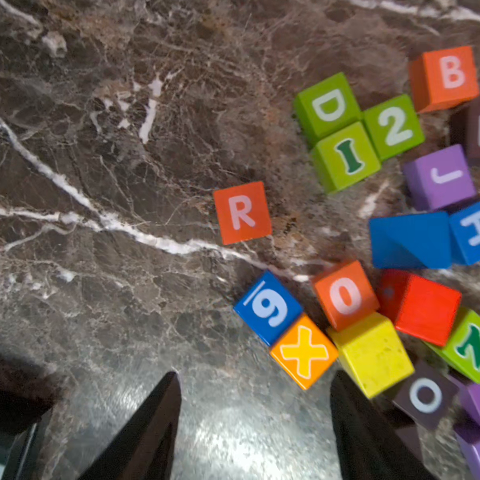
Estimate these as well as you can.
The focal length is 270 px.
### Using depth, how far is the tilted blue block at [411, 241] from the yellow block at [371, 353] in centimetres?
6.3 centimetres

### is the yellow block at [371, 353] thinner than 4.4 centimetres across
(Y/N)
Y

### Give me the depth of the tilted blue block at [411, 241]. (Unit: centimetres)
15.5 centimetres

